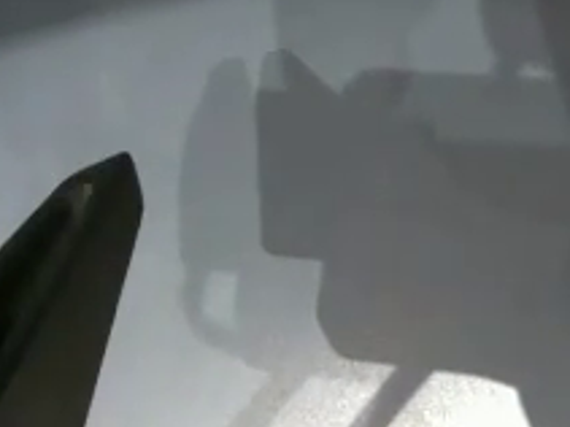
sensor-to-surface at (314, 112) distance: 18.0 cm.
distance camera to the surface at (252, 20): 18.5 cm.
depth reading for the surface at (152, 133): 19.3 cm.
